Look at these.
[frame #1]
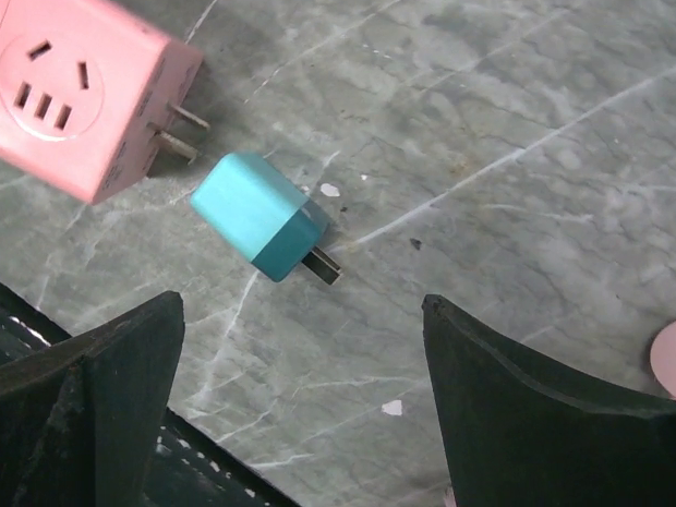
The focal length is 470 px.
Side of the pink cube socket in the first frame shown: left.
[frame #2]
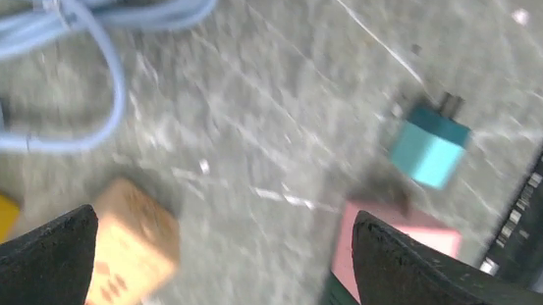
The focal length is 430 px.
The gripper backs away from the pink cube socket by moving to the left.
